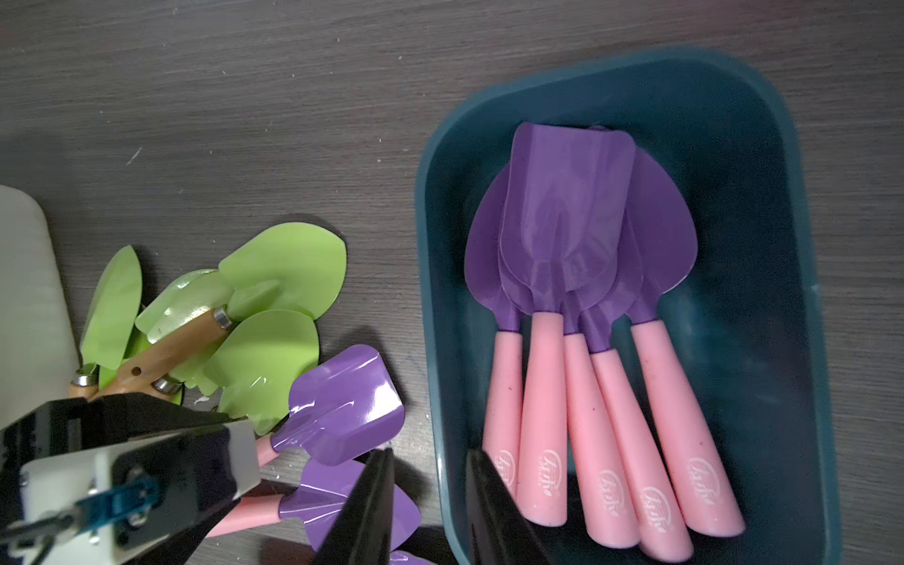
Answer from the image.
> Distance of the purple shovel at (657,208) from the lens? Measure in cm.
It's roughly 17.5 cm from the lens.
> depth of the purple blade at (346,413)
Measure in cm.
Close to 22.8 cm.
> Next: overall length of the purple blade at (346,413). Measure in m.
My estimate is 0.099 m.
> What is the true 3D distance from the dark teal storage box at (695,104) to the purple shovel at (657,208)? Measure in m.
~0.048 m
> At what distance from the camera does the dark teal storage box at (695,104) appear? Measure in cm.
14.8 cm, roughly.
